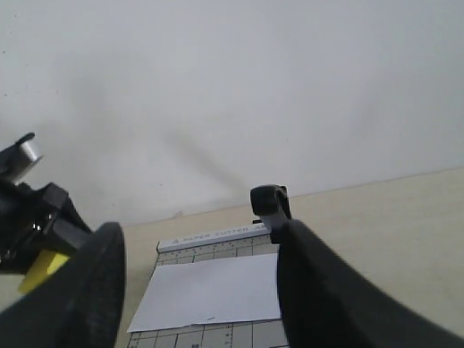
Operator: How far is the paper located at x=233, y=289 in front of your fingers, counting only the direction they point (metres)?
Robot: The paper located at x=233, y=289: 0.306 m.
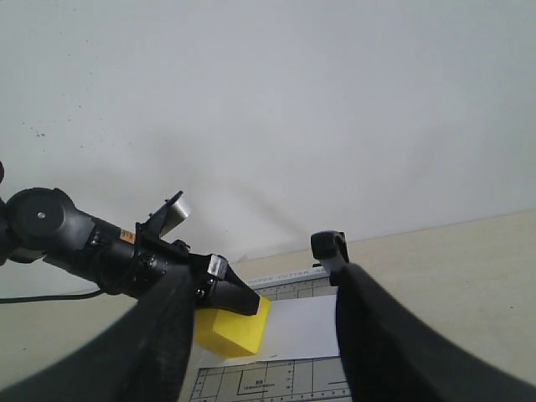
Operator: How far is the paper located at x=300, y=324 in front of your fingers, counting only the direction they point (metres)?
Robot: The paper located at x=300, y=324: 0.311 m.
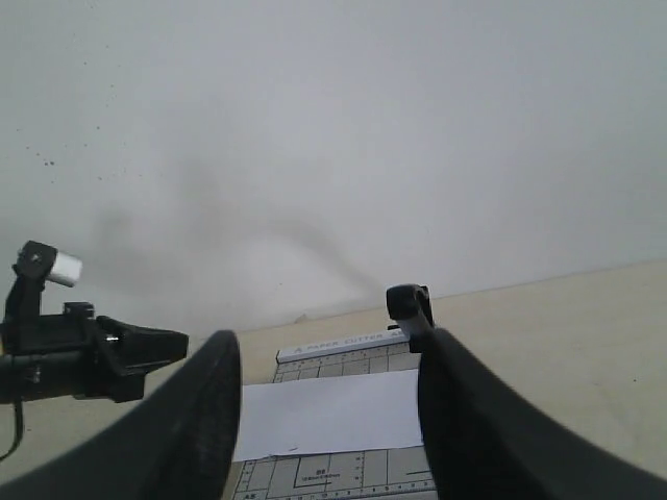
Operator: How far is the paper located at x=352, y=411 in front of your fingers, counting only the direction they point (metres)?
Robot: The paper located at x=352, y=411: 0.302 m.
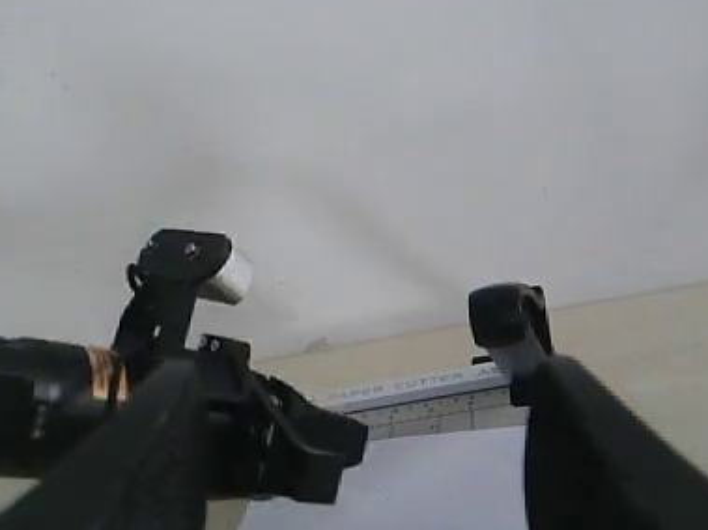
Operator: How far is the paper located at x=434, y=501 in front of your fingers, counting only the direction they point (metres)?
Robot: The paper located at x=434, y=501: 0.306 m.
